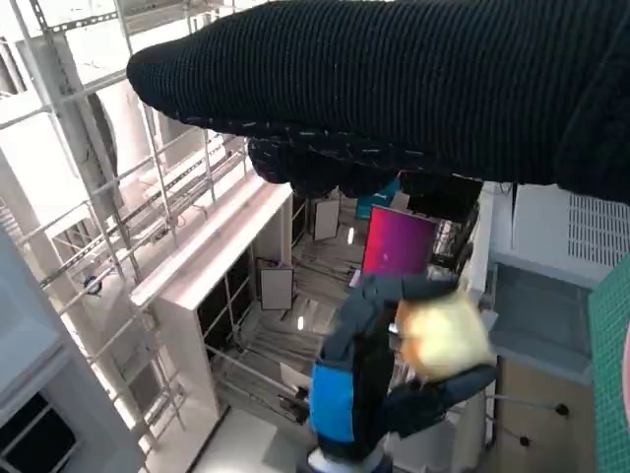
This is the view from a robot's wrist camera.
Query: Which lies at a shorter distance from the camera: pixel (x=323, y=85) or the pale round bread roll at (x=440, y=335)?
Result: Pixel (x=323, y=85) sits closer.
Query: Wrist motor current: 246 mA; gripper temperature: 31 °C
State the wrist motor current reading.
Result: The wrist motor current is 246 mA.
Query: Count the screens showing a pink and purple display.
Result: There is one screen showing a pink and purple display.
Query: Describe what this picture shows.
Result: A tilted view of a cluttered indoor workspace with white metal grids on the left, a ribbed black gripper finger across the top, and a black robotic hand with a blue patch holding a blurry pale yellow object.
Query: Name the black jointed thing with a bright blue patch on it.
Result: A robotic hand or gripper
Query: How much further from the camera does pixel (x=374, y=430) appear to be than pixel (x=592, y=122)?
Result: I'd say 6.6 in.
